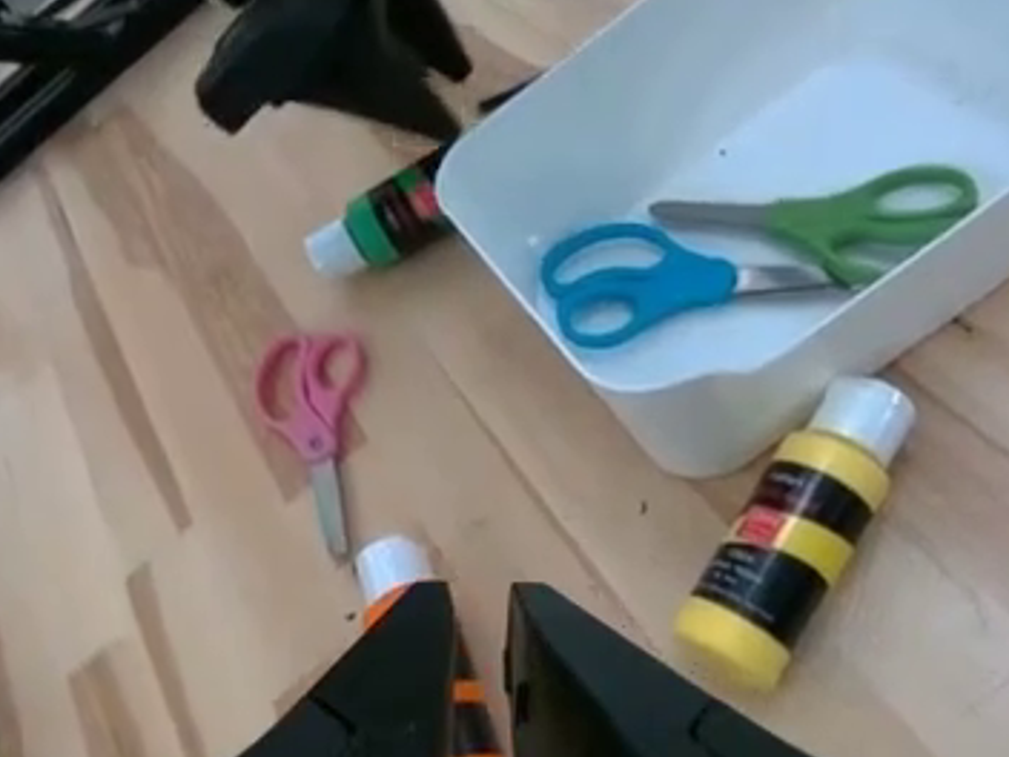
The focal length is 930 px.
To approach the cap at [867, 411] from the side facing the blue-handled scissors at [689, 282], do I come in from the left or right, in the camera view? left
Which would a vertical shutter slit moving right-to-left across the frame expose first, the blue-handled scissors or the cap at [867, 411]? the cap
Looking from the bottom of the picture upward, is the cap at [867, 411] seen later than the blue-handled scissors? no
